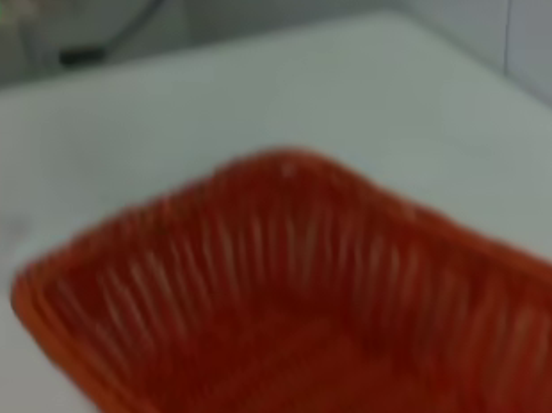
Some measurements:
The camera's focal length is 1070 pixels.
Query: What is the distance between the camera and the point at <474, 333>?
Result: 21.4 inches.
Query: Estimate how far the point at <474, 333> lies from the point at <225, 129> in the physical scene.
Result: 14.1 inches.
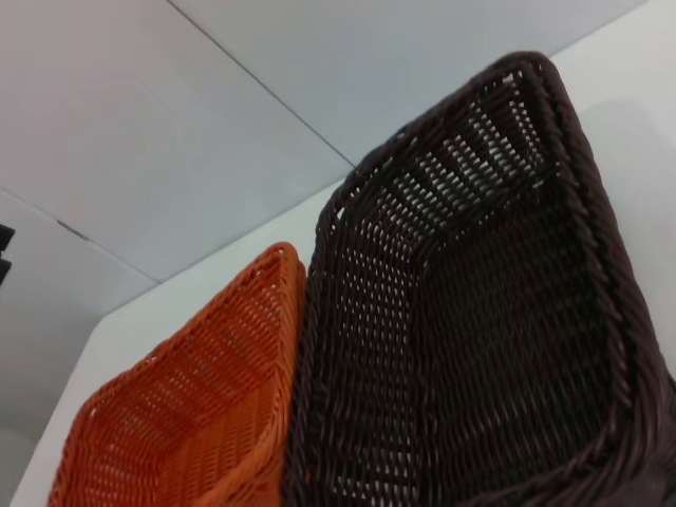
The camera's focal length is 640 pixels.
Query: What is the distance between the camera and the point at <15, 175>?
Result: 31.4 inches.
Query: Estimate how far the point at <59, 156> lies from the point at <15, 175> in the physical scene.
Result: 3.3 inches.
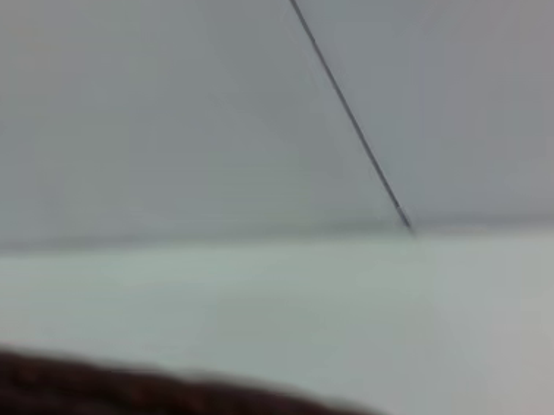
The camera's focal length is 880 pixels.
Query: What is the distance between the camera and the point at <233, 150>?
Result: 20.9 inches.
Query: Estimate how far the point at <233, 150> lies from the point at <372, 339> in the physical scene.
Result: 5.4 inches.
